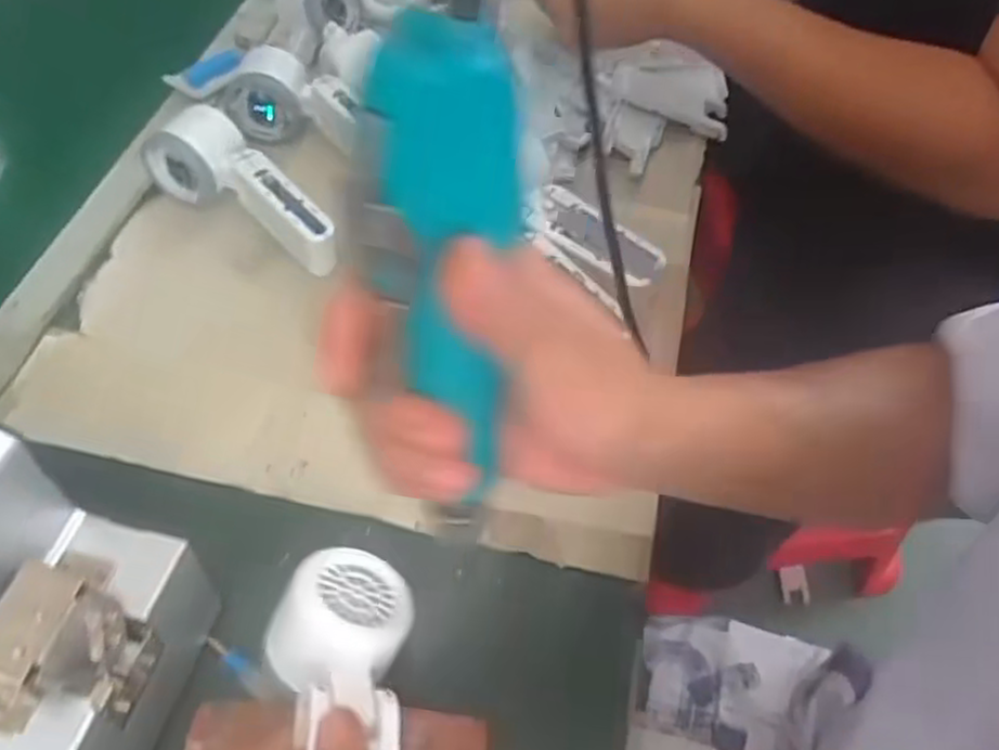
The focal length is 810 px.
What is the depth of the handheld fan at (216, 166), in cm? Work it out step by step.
Edge pixels: (168, 122), (322, 277)
Actual size ≈ 15.4 cm
Size in pixels = √((322 - 168)² + (277 - 122)²) = 218 px
Depth = focal length · actual size / size in pixels = 810 · 15.4 / 218 = 57.2 cm
